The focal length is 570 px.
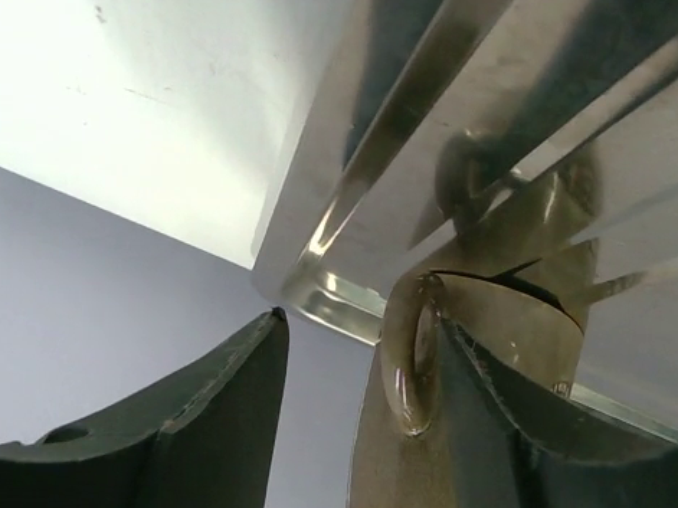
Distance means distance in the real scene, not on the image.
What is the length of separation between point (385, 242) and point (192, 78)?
7.2 centimetres

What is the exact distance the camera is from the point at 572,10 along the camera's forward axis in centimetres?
7.5

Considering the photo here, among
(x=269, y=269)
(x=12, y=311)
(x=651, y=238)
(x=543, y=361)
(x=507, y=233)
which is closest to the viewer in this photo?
(x=651, y=238)

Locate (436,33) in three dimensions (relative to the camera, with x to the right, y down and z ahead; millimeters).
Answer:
(14, -32, 81)

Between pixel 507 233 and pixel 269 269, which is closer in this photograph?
pixel 507 233

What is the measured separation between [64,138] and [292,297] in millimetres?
99

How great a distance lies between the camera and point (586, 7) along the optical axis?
0.243ft

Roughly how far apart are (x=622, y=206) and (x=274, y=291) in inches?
5.76

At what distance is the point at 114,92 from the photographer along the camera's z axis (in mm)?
147

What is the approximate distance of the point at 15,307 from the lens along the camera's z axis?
0.270 meters

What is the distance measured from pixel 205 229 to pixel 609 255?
0.149 metres

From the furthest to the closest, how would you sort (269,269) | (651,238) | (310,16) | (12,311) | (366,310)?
1. (12,311)
2. (366,310)
3. (269,269)
4. (651,238)
5. (310,16)

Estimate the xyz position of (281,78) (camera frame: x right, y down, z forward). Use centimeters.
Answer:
(-1.1, -3.5, 11.5)

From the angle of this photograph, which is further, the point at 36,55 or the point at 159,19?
the point at 36,55

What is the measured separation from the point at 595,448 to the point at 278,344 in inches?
3.53

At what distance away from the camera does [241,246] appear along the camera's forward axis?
0.226 meters

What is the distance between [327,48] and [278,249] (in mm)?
96

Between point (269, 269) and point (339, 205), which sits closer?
point (339, 205)

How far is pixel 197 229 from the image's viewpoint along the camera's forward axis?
226 mm

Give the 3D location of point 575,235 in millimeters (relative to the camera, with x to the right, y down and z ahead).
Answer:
(54, -4, 127)

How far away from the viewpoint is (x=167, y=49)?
12.1 cm

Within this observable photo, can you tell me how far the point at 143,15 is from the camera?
0.373 ft

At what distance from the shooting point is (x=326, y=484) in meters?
0.274
